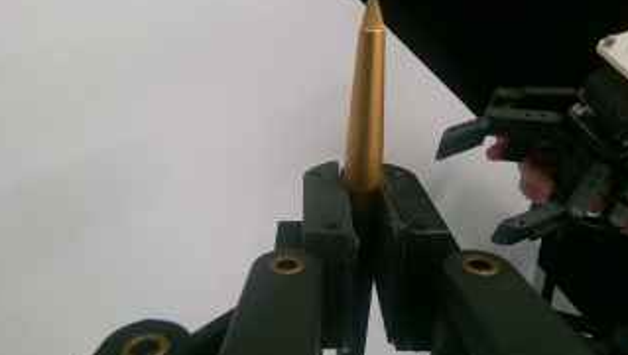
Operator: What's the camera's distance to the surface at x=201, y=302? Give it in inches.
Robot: 8.6 inches
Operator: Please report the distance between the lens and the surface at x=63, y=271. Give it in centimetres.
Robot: 19.2 centimetres
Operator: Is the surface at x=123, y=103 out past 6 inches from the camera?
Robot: yes
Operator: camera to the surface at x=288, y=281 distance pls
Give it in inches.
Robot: 2.8 inches
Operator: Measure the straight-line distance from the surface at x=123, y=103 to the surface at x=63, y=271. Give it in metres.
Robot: 0.112 metres
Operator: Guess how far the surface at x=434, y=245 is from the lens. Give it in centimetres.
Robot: 7.7 centimetres
